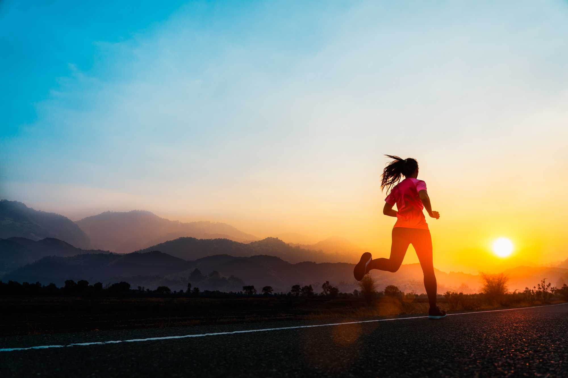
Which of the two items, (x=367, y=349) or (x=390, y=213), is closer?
(x=367, y=349)

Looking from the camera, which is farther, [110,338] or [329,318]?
[329,318]

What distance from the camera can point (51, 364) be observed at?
2.00 meters

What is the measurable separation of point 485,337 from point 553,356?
90cm

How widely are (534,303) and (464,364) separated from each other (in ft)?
59.8

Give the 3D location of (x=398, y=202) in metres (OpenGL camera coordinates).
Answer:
(1.79, -0.21, -5.56)

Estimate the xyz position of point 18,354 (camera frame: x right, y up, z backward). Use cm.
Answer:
(-177, -110, -236)

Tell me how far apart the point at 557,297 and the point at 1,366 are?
32316mm

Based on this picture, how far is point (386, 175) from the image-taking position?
6020 millimetres

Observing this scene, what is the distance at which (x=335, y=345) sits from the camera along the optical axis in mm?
2574

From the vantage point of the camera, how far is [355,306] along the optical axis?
142 ft

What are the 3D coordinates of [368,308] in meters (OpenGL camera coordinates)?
(2.53, -3.57, -10.59)

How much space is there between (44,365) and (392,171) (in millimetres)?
5237

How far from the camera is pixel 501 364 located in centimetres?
192

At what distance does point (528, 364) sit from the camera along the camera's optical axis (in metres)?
1.93

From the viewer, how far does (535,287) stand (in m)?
20.9

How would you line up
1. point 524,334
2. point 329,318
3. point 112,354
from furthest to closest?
1. point 329,318
2. point 524,334
3. point 112,354

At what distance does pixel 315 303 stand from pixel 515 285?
3616 centimetres

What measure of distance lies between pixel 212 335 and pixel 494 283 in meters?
25.2

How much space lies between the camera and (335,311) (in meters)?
22.3

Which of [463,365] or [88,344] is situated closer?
[463,365]

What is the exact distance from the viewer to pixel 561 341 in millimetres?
2783

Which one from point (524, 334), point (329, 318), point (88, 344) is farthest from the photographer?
point (329, 318)
